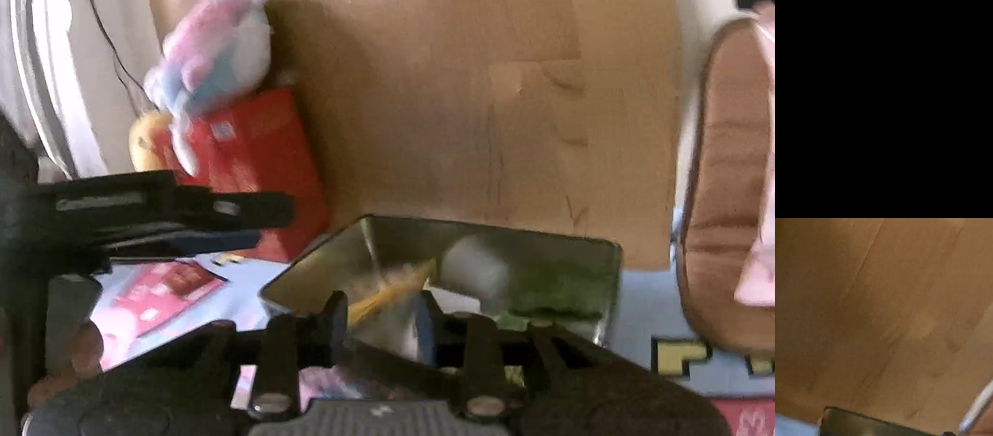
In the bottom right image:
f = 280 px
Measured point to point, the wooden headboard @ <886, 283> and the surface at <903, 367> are 12.4 centimetres apart.
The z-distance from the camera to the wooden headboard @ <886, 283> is 34.3 centimetres.
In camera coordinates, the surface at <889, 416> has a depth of 42.7 centimetres.
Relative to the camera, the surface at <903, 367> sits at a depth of 39.4 centimetres.
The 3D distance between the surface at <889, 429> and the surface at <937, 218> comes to 24.8 centimetres.
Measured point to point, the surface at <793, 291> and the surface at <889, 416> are 23.9 centimetres apart.
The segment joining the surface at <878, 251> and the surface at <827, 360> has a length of 15.4 centimetres.
